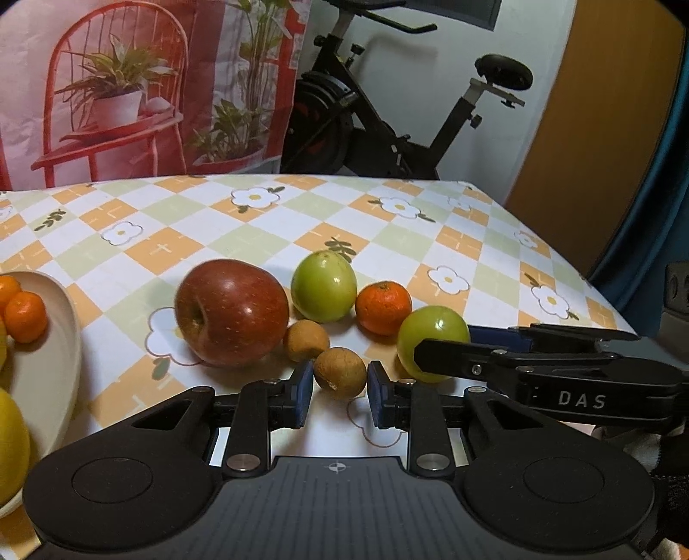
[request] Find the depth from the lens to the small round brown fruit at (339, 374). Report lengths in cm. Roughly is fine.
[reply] 15 cm.
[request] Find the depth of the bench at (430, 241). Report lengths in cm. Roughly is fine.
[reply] 34 cm.
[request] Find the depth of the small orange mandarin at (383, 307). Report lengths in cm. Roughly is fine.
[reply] 21 cm.
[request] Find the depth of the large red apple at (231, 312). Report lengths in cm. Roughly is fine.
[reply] 15 cm.
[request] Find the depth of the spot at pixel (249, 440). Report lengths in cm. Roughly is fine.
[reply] 7 cm.
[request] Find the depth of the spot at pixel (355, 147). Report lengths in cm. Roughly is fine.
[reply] 121 cm.
